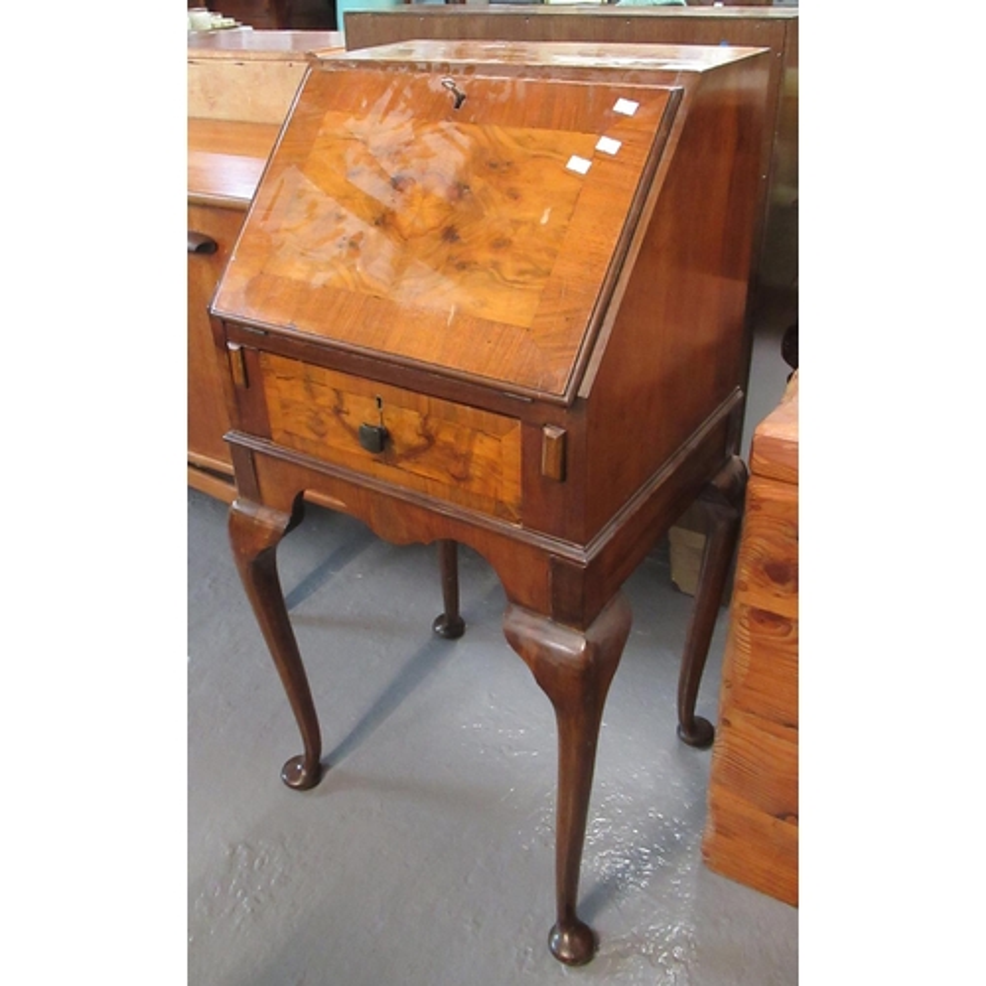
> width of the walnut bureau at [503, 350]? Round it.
Approximately 58 cm.
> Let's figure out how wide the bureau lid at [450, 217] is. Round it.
Approximately 47 cm.
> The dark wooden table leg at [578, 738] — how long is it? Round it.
Approximately 38 cm.
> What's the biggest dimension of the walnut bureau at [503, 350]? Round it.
Approximately 102 cm.
